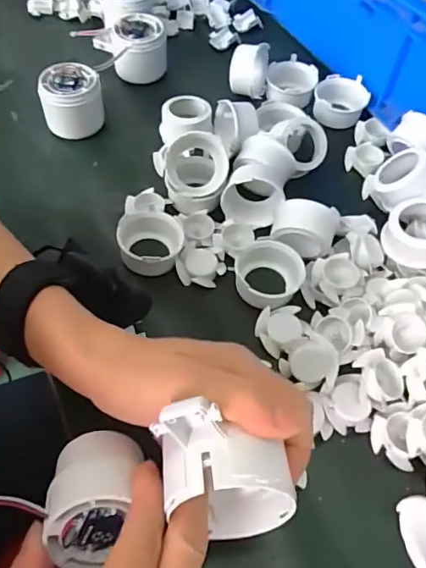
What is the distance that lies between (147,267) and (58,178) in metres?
0.145

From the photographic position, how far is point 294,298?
1.240 feet

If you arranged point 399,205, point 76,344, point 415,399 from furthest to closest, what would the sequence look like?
1. point 399,205
2. point 415,399
3. point 76,344

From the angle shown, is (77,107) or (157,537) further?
(77,107)

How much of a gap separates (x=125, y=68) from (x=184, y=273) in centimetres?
25.9

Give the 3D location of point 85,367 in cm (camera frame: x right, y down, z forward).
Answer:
(-6.3, 4.1, 22.8)

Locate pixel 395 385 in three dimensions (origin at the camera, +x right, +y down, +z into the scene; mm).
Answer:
(125, 70, 334)

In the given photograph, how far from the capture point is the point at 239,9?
58.3 cm

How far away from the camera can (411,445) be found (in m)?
0.316

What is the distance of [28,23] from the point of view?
1.854 ft

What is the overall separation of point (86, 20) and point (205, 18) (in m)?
0.147

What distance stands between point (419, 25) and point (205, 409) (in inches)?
15.58

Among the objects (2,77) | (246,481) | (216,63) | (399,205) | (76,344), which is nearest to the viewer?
(246,481)

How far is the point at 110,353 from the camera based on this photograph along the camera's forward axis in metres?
0.231

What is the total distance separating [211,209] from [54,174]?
0.161m

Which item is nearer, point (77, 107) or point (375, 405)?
point (375, 405)

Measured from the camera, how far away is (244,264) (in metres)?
0.402

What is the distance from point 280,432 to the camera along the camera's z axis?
0.694 ft

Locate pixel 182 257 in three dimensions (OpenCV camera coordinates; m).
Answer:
(-0.026, -0.022, 0.390)

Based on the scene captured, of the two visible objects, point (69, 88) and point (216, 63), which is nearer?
point (69, 88)

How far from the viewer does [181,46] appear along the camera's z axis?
0.574 metres

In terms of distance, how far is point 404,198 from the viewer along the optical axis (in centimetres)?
39.0

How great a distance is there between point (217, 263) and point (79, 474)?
207 mm
